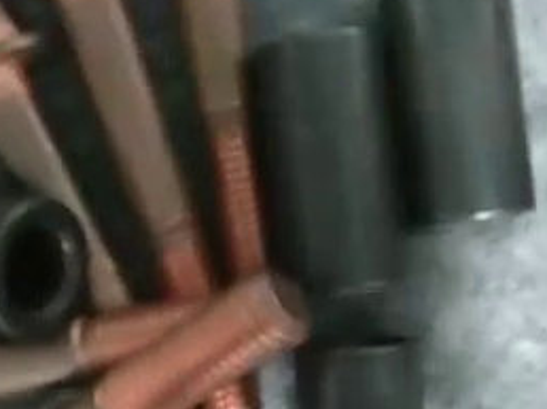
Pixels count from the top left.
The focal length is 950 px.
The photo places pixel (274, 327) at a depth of 11.1cm.
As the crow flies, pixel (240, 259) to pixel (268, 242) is 0.4cm.
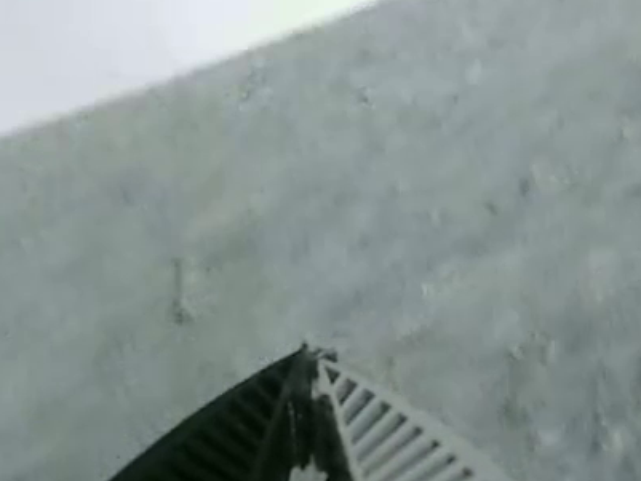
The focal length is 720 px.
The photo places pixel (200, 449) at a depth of 10.3cm.
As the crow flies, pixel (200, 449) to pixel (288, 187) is 20.8cm.
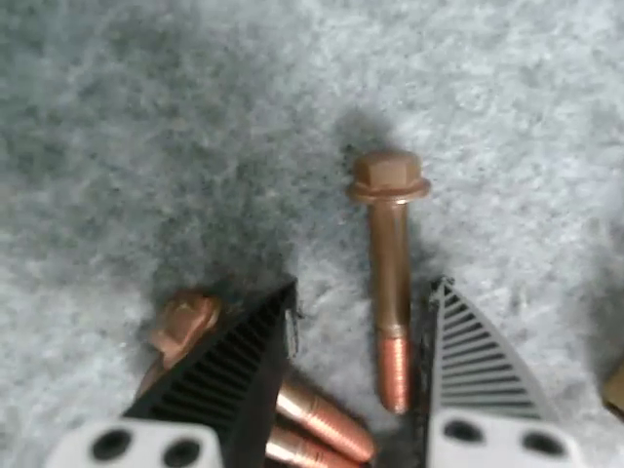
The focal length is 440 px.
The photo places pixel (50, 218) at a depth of 10.0cm.
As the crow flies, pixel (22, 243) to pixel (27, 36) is 4.4cm.
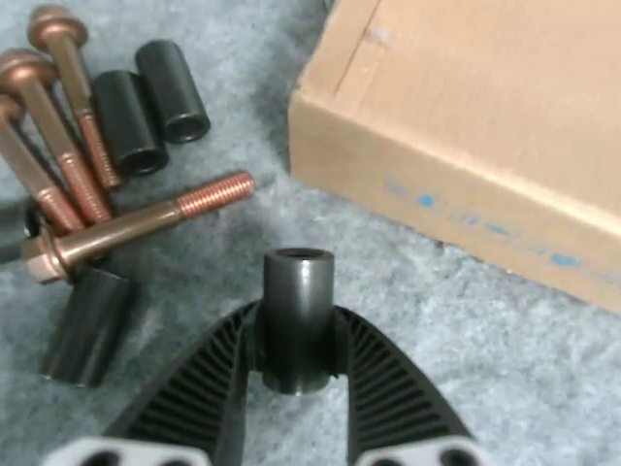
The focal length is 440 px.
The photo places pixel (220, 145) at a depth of 16.1cm.
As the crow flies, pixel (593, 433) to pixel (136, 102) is 18.4cm.
